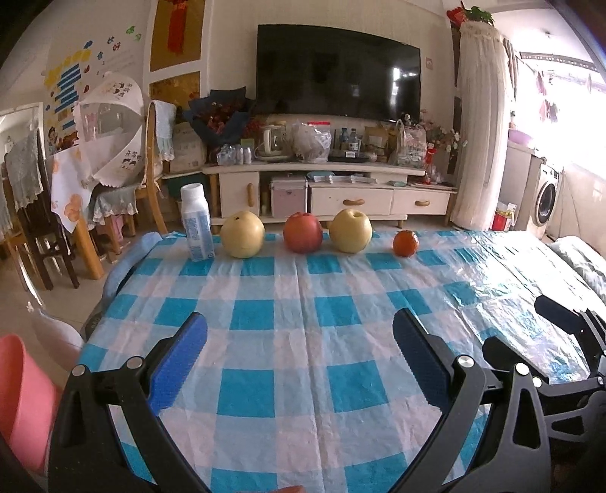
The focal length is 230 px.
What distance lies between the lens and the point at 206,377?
0.672 feet

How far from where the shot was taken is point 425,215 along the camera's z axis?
5.549 feet

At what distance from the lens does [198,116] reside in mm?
1164

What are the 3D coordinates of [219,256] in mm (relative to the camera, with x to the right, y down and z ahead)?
(-148, 17, 414)

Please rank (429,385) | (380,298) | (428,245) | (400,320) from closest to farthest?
(429,385)
(400,320)
(380,298)
(428,245)

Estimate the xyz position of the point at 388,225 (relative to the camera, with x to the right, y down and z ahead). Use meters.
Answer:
(0.633, -0.161, 1.573)

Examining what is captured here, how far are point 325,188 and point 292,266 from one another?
3.524ft

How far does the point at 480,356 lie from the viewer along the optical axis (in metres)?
0.207

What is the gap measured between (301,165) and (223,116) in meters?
0.579

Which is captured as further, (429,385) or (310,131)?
(310,131)

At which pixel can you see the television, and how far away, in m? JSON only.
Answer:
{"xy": [338, 70], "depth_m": 1.231}

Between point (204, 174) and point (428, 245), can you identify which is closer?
point (428, 245)

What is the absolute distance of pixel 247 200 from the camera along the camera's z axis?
4.485ft

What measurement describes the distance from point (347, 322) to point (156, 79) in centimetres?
190.2

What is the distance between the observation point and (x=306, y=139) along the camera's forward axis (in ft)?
4.060

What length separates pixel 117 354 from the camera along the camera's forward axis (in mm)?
203

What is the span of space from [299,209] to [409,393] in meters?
1.275

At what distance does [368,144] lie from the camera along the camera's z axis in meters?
1.486
